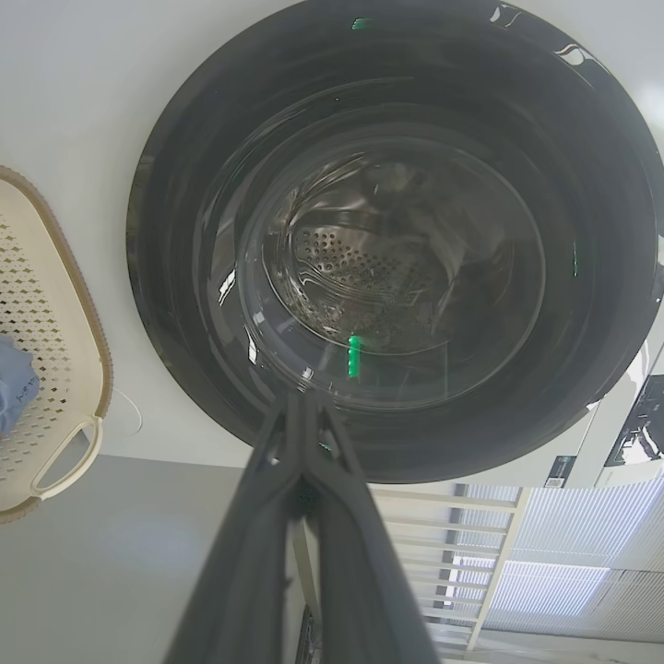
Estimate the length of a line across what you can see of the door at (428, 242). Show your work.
Physical span ≈ 44.1 cm
Edge pixels: (126, 242), (657, 242)
Span in the image = 657 - 126 = 531 px
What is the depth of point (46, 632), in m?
0.60
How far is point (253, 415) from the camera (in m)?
0.52
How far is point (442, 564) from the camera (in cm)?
190.4
